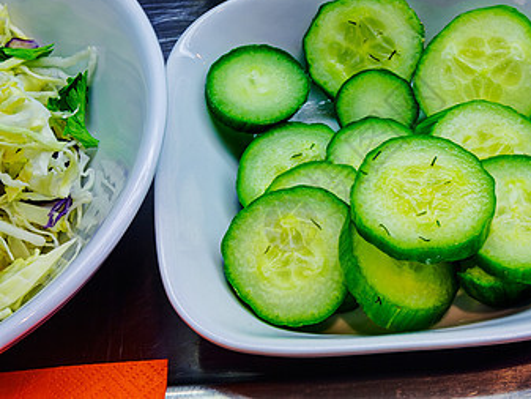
The green lettuce leaf @ (x=76, y=111) lies at roughly 368 mm from the camera.
The distance from the green lettuce leaf @ (x=76, y=111) to the cucumber slice @ (x=486, y=63) is 140 mm.
Looking at the sliced cucumber pile @ (x=397, y=175) and the cucumber slice @ (x=486, y=63), the camera sits closer to the sliced cucumber pile.
